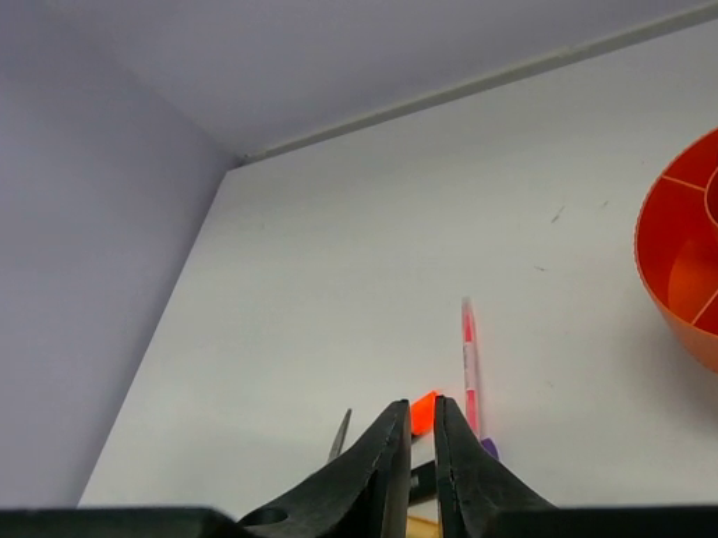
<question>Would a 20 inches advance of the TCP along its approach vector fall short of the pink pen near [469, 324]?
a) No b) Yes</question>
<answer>a)</answer>
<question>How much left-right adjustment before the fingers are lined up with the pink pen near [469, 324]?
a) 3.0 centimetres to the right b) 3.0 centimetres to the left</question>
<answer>a)</answer>
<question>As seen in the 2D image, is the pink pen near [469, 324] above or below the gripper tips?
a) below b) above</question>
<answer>b)</answer>
